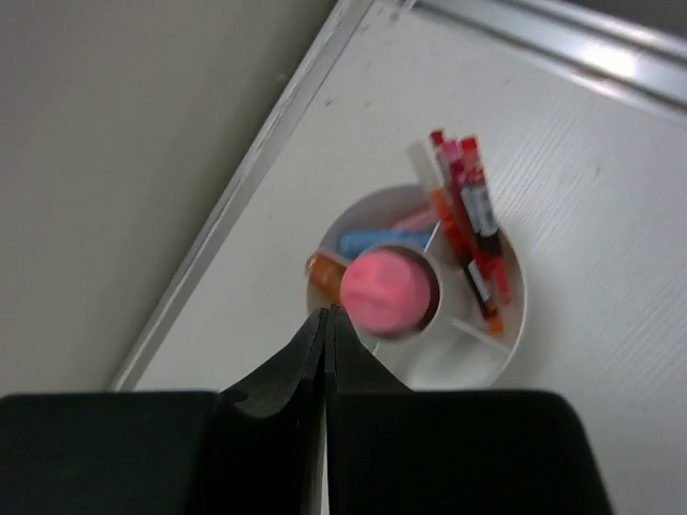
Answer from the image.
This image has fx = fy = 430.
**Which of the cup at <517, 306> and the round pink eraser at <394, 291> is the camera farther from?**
The cup

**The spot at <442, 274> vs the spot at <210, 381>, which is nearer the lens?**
The spot at <442, 274>

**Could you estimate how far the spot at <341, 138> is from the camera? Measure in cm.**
41.9 centimetres

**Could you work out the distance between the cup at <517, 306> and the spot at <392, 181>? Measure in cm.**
18.1 centimetres

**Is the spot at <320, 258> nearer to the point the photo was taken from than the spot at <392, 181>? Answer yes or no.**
Yes

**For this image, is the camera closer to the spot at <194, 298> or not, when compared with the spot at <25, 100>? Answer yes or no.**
No

